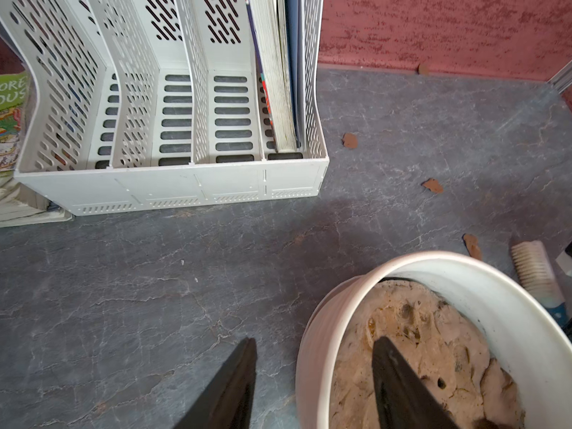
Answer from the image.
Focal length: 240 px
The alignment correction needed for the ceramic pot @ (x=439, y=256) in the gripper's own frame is 3.9 inches right and 1.1 inches down.
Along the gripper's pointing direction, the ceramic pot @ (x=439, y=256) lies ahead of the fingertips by 3.7 inches.
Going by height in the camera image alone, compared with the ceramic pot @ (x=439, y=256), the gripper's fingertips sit lower.
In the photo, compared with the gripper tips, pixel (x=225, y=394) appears lower.
